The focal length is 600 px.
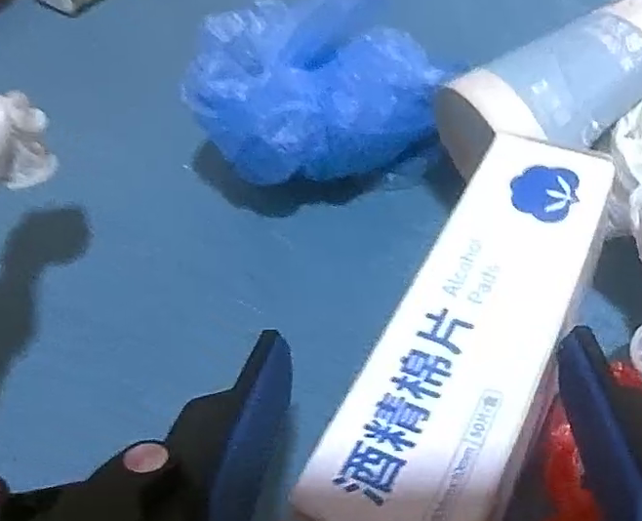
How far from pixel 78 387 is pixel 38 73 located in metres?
0.240

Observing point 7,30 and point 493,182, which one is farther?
point 7,30

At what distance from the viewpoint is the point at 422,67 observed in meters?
0.196

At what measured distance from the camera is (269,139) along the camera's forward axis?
0.631 feet

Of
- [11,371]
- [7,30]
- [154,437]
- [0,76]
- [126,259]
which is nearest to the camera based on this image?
[154,437]

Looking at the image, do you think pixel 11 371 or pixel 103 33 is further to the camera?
pixel 103 33

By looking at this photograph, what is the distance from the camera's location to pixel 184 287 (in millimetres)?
206

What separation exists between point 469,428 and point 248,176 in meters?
0.133

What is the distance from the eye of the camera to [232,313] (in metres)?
0.195

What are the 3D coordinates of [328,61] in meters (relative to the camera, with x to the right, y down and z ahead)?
(0.001, -0.070, 0.205)

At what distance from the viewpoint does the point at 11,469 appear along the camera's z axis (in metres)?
0.171

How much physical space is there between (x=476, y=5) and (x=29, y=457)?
0.290 metres

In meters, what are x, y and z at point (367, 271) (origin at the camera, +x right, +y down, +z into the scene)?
(0.015, 0.004, 0.194)

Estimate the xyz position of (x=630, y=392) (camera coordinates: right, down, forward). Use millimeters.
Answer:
(49, 23, 86)

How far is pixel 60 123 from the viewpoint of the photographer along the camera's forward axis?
294mm

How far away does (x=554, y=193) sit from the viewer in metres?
0.125

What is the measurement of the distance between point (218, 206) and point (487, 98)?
0.112 metres

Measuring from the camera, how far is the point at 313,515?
9.6 centimetres

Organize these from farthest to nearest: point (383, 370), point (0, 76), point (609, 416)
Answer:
point (0, 76), point (383, 370), point (609, 416)

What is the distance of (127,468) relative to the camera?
0.261 feet

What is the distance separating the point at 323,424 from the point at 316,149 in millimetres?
87

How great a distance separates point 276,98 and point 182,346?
3.41 inches

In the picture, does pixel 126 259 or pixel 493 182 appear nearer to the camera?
pixel 493 182
